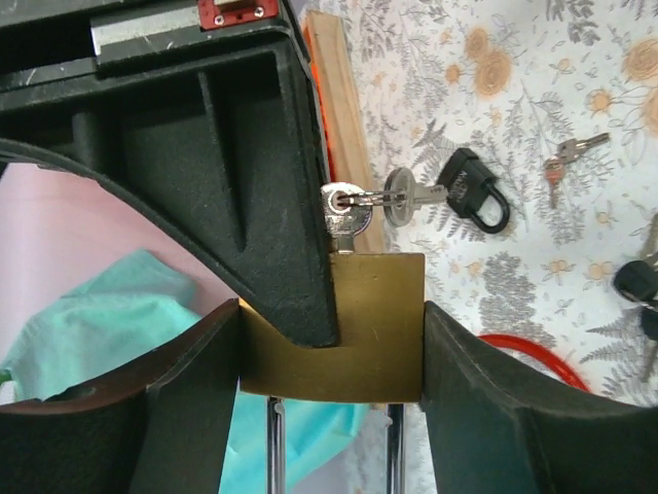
the depth move for the thin key located at (555, 170) to reach the brass padlock located at (364, 371), relative to the camera, is closer
To place the thin key located at (555, 170) at the brass padlock located at (364, 371), the robot would have to move it horizontally to the left in the image.
For the silver key located at (574, 148) to be centred across the width of the image, it must move to the left.
With the silver key located at (574, 148) as reference, camera depth of the brass padlock located at (364, 371): closer.
The way the silver key located at (574, 148) must go, vertically in the frame, to land at the brass padlock located at (364, 371) is down.
